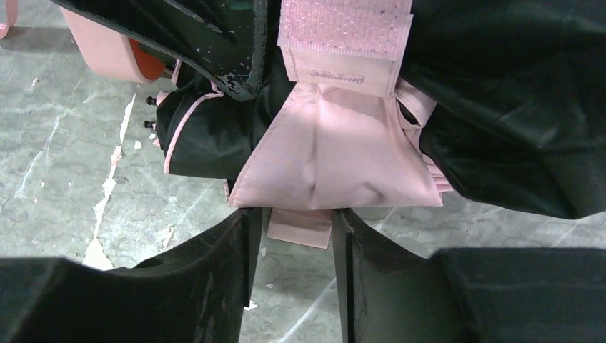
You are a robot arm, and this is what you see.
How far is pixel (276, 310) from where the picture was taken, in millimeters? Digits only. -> 157
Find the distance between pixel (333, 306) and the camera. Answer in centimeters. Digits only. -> 16
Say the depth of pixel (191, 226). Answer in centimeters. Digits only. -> 15
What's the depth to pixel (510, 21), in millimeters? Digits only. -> 62
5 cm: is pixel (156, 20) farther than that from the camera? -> yes
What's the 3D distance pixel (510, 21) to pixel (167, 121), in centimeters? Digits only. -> 12
